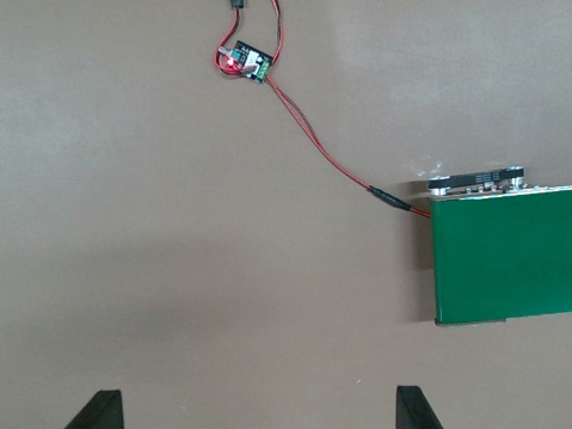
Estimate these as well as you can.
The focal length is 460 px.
Guess how far the conveyor belt at (551,249) is from the lens. (Unit: inches) Round it. Number only. 21
what depth is the spot at pixel (227,161) at
(Unit: inches) Round it. Number only. 24
What's the z-distance of the spot at pixel (231,81) from the camera in inches? Round it. Number only. 23
